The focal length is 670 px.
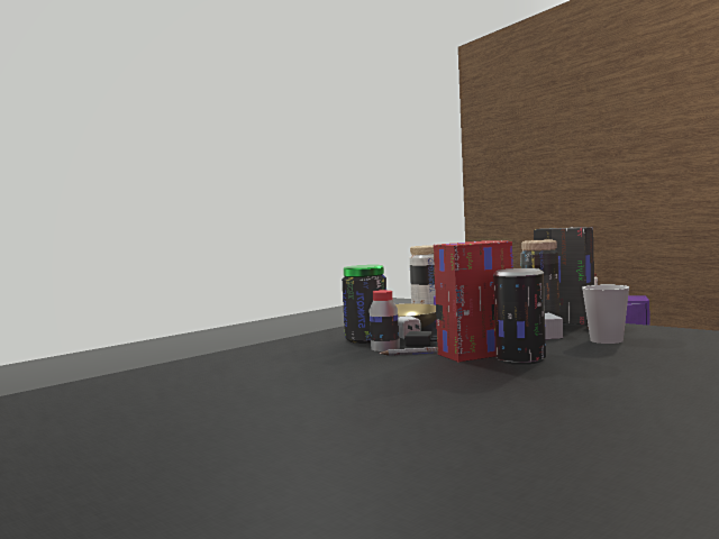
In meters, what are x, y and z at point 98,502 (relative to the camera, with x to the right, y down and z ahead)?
(-0.197, 0.176, 0.509)

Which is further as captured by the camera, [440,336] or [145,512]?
[440,336]

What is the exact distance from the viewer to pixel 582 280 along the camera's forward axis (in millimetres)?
1145

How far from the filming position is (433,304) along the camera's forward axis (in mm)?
1249

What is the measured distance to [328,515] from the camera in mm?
465

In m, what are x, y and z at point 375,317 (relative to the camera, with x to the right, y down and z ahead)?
(0.025, 0.072, 1.014)

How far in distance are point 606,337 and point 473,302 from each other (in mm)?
224

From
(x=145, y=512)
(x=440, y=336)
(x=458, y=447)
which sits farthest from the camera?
(x=440, y=336)

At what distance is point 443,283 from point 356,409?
282mm

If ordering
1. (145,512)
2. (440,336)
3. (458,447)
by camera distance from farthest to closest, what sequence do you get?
1. (440,336)
2. (458,447)
3. (145,512)

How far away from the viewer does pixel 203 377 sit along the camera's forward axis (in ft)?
2.957

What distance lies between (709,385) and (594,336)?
0.864ft

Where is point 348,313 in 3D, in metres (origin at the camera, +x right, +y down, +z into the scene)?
(-0.017, 0.072, 1.088)

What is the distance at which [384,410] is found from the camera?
0.708 m

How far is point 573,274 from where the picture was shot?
1154 mm

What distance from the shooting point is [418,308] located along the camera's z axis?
126.8 cm

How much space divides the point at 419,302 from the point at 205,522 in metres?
0.865

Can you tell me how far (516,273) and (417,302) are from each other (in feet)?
1.435

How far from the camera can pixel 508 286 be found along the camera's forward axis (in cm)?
87.6

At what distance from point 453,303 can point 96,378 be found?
50.2 centimetres

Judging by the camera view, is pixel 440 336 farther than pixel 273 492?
Yes

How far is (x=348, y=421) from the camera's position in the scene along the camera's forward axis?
0.676m
